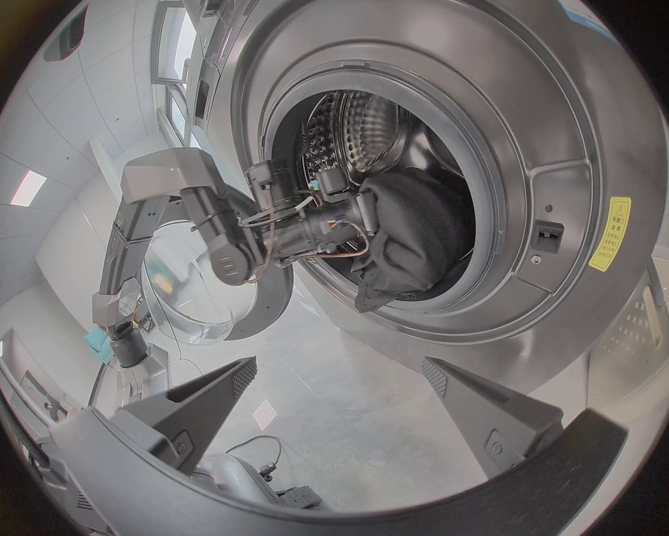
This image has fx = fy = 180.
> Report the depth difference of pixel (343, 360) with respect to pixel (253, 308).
15.6 cm more distance.
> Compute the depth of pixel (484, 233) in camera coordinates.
It's roughly 10.9 cm from the lens.
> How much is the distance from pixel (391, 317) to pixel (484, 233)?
roughly 22.9 cm
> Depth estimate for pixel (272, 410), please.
About 49.6 cm from the camera.
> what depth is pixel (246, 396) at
Around 57.3 cm.
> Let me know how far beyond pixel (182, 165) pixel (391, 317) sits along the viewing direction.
15.7 cm more distance.
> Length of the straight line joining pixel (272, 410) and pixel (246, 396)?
Roughly 15.7 cm in a straight line.
